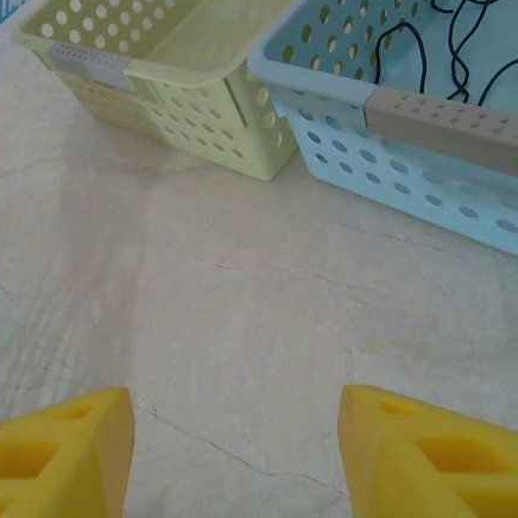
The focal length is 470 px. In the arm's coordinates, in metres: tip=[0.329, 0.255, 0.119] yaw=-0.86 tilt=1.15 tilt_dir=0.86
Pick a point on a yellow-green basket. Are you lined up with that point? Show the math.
Yellow-green basket: at (174, 79)
Where the gripper would land, going straight down: (326, 497)
Offset right in the picture ~ -0.034 m
Offset up in the picture ~ 0.158 m
Picture right, in the arm's axes = (cos(yaw), sin(yaw)) = (cos(-0.86), sin(-0.86)) = (0.652, -0.758)
Picture up, in the arm's axes = (-sin(yaw), cos(yaw)) = (0.758, 0.652)
Move = offset right * picture right + offset up * picture up = -0.034 * (0.652, -0.758) + 0.158 * (0.758, 0.652) = (0.098, 0.129) m
New position = tip + move = (0.329, 0.255) + (0.098, 0.129) = (0.427, 0.384) m
Distance to move = sqrt(0.098**2 + 0.129**2) = 0.162 m
Lined up (within 0.02 m)? 0.162 >= 0.02, so no
